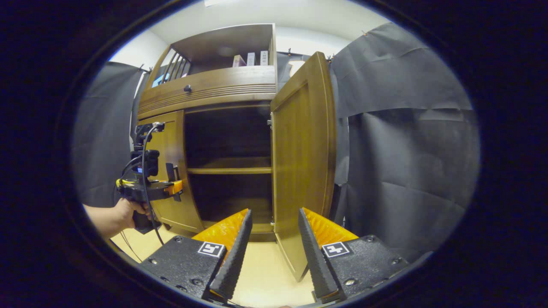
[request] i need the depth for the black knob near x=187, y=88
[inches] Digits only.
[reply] 13.4
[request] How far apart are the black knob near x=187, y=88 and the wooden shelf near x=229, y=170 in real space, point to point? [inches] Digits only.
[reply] 13.9
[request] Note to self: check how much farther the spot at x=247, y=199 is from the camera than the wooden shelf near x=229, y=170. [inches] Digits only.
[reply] 14.5
